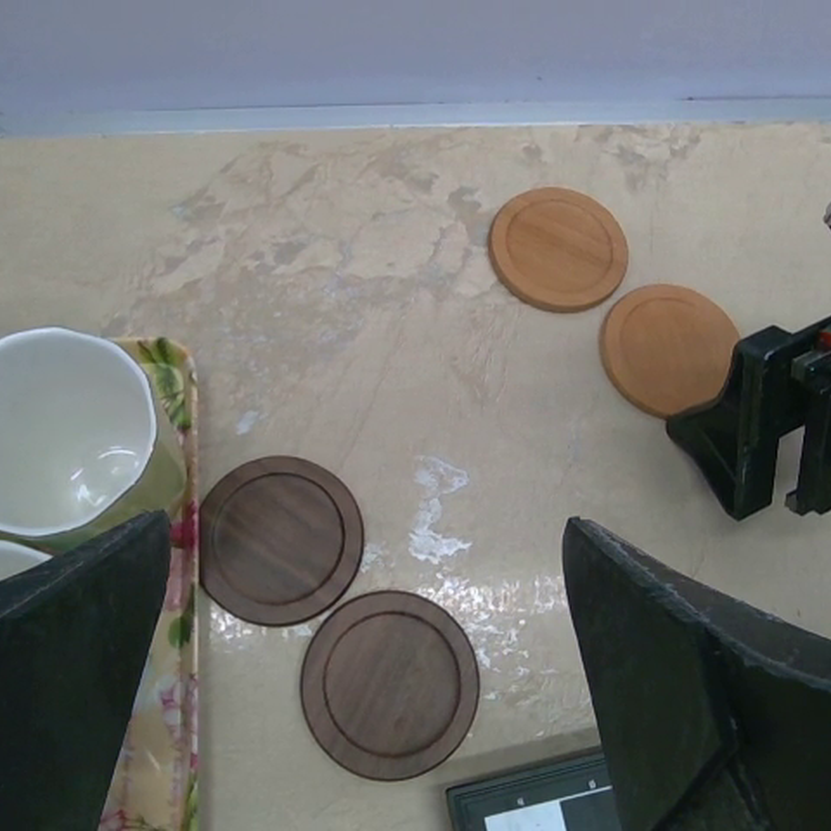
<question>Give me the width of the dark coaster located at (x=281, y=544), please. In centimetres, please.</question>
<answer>8.4 centimetres</answer>
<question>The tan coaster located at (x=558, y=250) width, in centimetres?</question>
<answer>9.0 centimetres</answer>
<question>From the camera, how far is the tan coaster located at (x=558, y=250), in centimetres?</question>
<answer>43.0 centimetres</answer>
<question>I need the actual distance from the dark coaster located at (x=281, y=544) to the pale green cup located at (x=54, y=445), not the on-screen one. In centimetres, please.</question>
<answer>12.0 centimetres</answer>
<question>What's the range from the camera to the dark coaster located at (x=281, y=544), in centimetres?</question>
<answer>35.7 centimetres</answer>
